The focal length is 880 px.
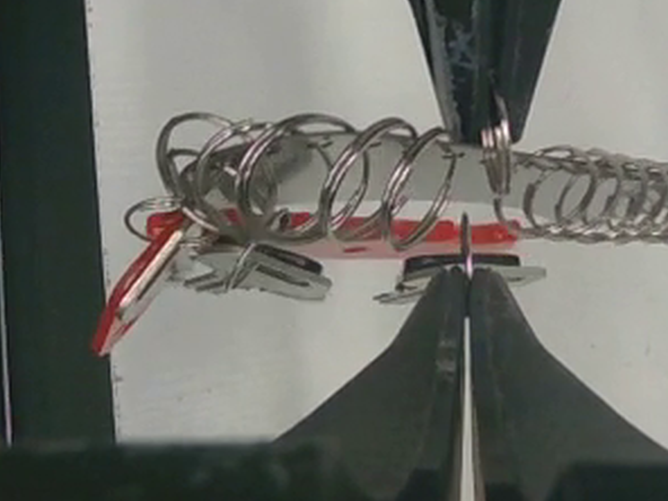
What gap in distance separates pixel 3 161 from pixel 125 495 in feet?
1.15

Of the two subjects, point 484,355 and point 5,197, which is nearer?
point 484,355

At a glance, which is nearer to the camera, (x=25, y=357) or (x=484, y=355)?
(x=484, y=355)

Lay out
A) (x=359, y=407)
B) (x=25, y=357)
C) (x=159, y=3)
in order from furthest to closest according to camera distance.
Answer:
(x=159, y=3) > (x=25, y=357) > (x=359, y=407)

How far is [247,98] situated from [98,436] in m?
0.15

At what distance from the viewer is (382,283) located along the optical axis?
1.222 ft

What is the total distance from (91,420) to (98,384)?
13mm

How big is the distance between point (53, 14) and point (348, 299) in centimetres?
16.8

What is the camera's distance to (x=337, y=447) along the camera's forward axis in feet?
0.27

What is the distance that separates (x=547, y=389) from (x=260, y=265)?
7.8 centimetres

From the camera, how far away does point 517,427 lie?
0.08m

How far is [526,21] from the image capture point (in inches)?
5.39

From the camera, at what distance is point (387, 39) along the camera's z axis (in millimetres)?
396

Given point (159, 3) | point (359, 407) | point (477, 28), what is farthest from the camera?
point (159, 3)

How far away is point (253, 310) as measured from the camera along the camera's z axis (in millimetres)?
362

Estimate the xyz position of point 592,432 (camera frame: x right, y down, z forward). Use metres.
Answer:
(0.024, 0.017, 0.082)

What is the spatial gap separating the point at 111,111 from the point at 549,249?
194 mm

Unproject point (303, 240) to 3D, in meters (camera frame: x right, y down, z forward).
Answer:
(-0.005, -0.002, 0.157)

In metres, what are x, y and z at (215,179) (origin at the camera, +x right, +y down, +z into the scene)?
(-0.019, -0.012, 0.151)

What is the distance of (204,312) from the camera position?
0.36 m

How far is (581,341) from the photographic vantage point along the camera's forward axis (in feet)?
1.25

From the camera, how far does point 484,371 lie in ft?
0.33
